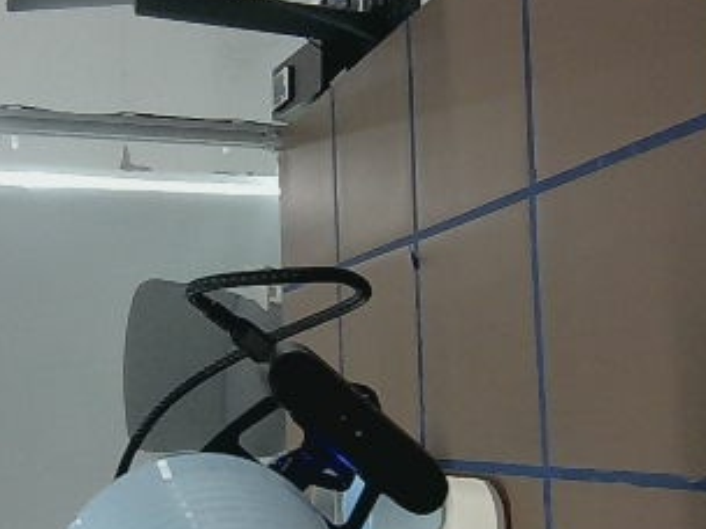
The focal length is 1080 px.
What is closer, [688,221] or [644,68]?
[688,221]

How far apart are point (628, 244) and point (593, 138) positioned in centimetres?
9.8

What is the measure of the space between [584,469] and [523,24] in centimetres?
39.0

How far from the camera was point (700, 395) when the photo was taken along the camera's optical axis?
2.400 ft

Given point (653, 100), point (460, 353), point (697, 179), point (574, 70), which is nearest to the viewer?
point (697, 179)

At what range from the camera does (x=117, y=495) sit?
0.332 metres

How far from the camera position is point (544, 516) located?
2.972ft

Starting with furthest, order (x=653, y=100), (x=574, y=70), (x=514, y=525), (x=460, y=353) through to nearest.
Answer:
(x=460, y=353) → (x=514, y=525) → (x=574, y=70) → (x=653, y=100)

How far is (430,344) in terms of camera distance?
1126 millimetres

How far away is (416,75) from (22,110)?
0.657 meters

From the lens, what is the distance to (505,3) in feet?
3.295

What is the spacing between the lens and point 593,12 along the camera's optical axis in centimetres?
87.0

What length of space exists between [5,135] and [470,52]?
2.554 ft

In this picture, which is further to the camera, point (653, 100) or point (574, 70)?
point (574, 70)

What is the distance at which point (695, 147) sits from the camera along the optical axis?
0.748 m

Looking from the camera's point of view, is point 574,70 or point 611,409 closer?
point 611,409

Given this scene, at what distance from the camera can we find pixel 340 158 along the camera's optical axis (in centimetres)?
138.8

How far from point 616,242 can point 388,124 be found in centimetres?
46.8

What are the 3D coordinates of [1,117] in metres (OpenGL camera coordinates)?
(-0.503, 0.211, -1.535)

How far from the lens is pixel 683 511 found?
74.1 centimetres

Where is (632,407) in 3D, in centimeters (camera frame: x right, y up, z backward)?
(20.4, -10.5, -79.9)

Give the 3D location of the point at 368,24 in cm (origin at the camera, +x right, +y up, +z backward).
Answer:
(1.8, 29.8, -137.2)

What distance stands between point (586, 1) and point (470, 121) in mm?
205
